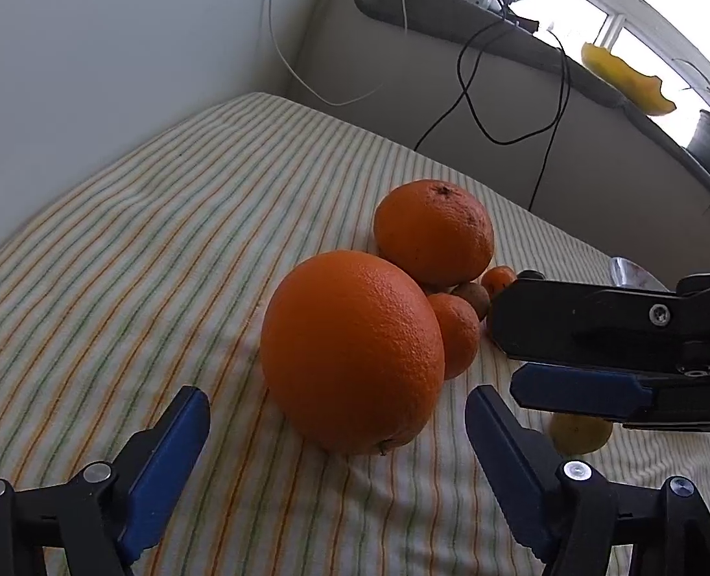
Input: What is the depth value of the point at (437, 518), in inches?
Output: 5.1 in
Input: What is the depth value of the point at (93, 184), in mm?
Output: 196 mm
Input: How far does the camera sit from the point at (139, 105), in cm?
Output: 22.3 cm
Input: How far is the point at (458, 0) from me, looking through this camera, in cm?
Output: 43.2 cm
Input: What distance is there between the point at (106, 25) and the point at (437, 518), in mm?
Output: 282 mm
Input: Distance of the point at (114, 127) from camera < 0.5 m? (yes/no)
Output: yes
